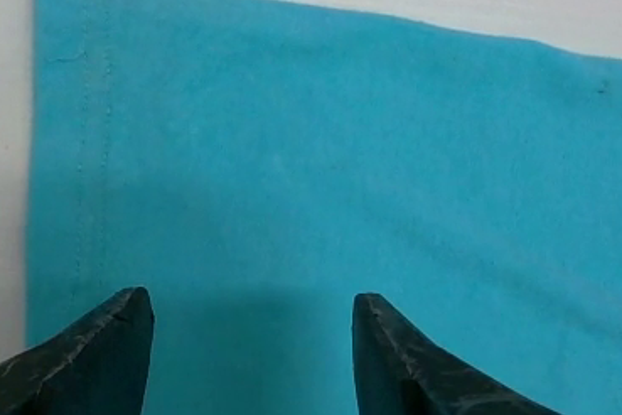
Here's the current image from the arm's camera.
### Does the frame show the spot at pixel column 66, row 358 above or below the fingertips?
Below.

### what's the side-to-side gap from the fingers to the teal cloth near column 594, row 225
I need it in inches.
Right: 4.1 in.

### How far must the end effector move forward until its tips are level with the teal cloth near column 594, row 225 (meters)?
Roughly 0.049 m.

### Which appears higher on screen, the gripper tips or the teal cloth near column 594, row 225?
The teal cloth near column 594, row 225.

